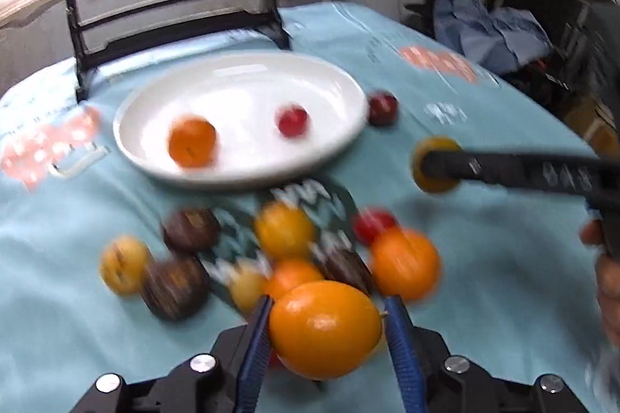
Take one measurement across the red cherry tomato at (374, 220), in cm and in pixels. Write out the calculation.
Physical size ≈ 2.8 cm
Edges: (355, 235), (388, 211)
Size in the image = √((388 - 355)² + (235 - 211)²) = 41 px
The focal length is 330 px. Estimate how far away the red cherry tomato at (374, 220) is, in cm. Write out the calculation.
Depth = focal length × physical size / size in the image = 330 × 2.8 / 41 = 22.5 cm
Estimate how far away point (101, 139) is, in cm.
29.6
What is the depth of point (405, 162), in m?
0.301
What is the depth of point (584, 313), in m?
0.194
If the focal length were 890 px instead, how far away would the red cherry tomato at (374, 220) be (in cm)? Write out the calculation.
Depth = focal length × physical size / size in the image = 890 × 2.8 / 41 = 60.8 cm
